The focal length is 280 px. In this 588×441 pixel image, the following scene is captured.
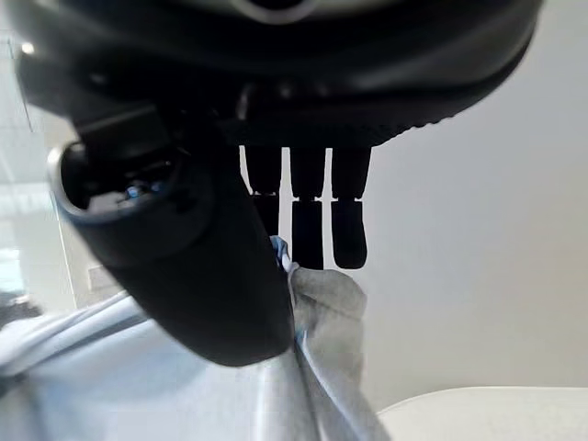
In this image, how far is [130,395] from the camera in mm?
217

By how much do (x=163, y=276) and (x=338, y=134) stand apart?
0.058 metres

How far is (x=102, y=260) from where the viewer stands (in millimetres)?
68

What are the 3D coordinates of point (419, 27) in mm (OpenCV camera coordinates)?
(20, -33, 45)

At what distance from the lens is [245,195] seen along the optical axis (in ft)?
0.234

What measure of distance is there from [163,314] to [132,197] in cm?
3.3

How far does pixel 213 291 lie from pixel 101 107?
0.154 ft

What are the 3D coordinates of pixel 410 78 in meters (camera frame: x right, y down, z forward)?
(0.022, -0.029, 0.053)

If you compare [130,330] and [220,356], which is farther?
[130,330]

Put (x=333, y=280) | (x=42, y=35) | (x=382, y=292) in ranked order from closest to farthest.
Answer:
(x=42, y=35) → (x=333, y=280) → (x=382, y=292)

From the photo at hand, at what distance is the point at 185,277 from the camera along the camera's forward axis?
0.228 feet

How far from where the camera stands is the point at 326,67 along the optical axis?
0.050m

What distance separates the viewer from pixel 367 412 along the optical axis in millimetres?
107

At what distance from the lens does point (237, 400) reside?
21.9 centimetres

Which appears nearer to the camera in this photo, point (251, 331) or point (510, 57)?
point (510, 57)

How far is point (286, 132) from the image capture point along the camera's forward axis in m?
0.069

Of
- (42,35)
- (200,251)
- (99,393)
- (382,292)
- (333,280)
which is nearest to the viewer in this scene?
(42,35)

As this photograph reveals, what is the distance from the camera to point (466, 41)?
50 millimetres

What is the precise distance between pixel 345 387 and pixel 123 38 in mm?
119

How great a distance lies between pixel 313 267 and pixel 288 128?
0.241 ft

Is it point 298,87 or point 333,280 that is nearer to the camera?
point 298,87

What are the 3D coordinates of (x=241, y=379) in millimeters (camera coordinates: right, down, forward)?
(-41, 119, 221)

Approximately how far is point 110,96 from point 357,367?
0.119 meters
